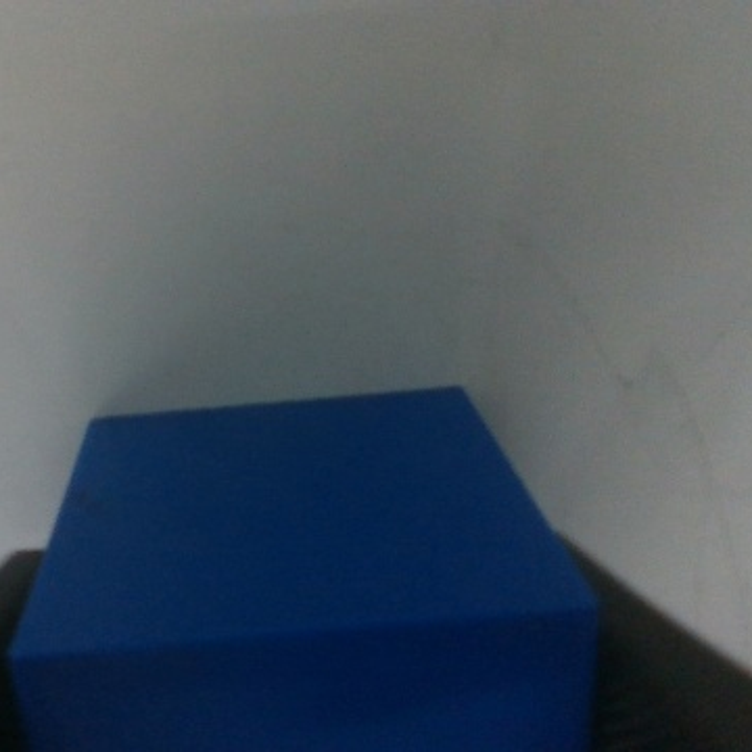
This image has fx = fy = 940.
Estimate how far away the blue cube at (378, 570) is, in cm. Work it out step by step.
True span ~ 5.5 cm
Opposite edges: (37, 574), (574, 568)
Span in the image = sqrt((574 - 37)**2 + (574 - 568)**2) = 537 px
Depth = focal length * true span / span in the image = 940 * 5.5 / 537 = 9.6 cm
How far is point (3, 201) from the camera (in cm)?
11.8
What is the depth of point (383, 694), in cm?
9.2
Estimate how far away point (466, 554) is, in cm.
9.9
